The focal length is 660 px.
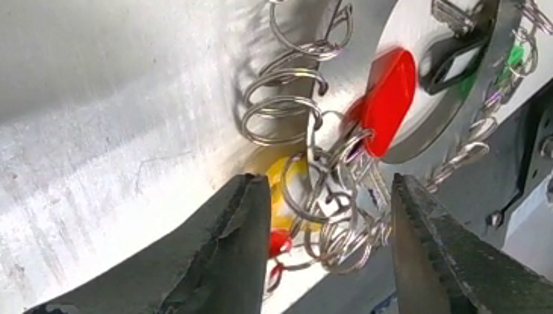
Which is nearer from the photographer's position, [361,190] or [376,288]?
[361,190]

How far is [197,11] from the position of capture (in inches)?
6.54

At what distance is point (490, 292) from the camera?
80 millimetres

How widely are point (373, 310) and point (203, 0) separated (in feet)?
0.692

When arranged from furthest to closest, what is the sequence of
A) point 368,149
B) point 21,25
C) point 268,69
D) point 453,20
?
1. point 453,20
2. point 368,149
3. point 268,69
4. point 21,25

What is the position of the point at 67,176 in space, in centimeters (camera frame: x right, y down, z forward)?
(-4.9, 0.4, 16.1)

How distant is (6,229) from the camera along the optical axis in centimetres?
15.5

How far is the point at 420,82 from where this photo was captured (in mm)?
247

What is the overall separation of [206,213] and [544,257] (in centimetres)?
51.4

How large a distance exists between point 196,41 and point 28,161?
5.0cm

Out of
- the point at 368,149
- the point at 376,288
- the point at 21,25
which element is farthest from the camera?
the point at 376,288

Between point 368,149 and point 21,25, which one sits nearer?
point 21,25

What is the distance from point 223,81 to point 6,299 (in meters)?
0.076

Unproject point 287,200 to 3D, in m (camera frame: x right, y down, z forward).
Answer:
(0.004, 0.013, 0.208)

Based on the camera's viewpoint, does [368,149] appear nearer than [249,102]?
No

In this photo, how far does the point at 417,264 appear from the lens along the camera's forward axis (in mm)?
102

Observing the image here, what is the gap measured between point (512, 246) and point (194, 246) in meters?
0.410

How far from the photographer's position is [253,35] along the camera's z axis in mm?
183

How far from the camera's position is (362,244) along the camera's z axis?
0.248 meters

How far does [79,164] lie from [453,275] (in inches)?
4.09

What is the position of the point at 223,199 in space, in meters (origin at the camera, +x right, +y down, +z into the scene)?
(-0.010, 0.008, 0.124)

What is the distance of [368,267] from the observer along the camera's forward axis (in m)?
0.307

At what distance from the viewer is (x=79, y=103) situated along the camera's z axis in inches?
6.10
